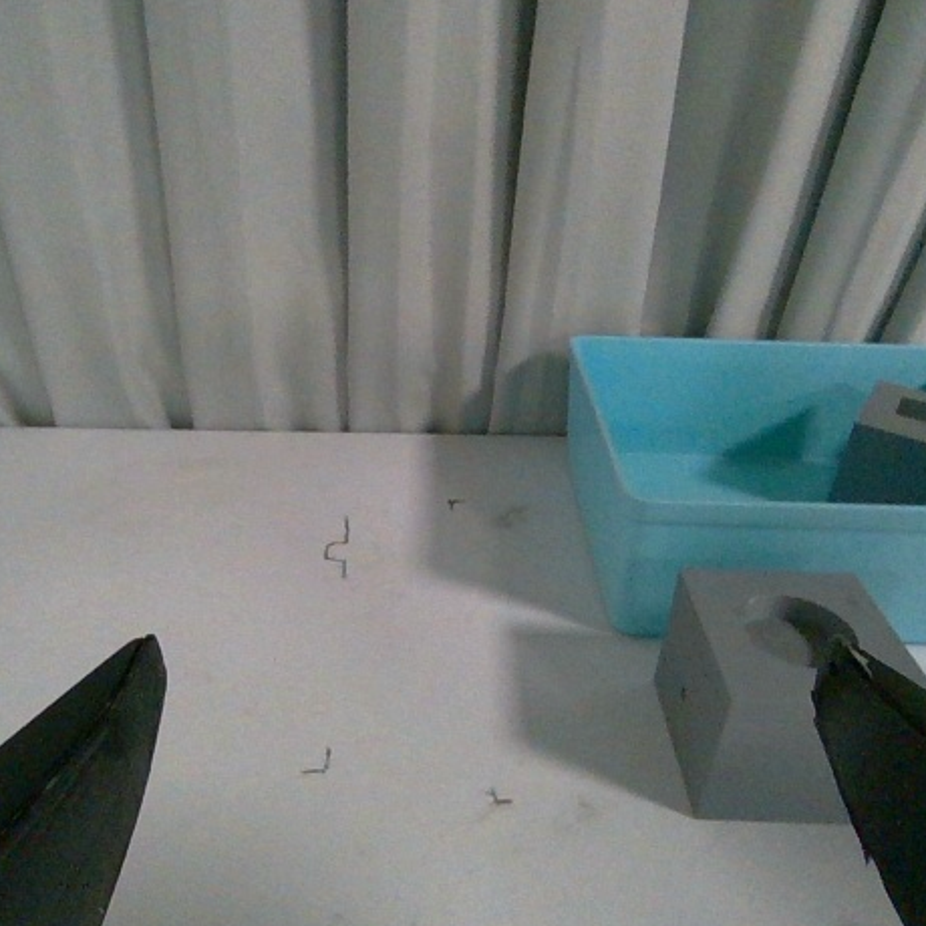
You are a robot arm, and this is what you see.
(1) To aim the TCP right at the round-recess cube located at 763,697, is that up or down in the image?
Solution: Down.
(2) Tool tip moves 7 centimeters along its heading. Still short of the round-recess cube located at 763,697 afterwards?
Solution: Yes.
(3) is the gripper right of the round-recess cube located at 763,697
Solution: No.
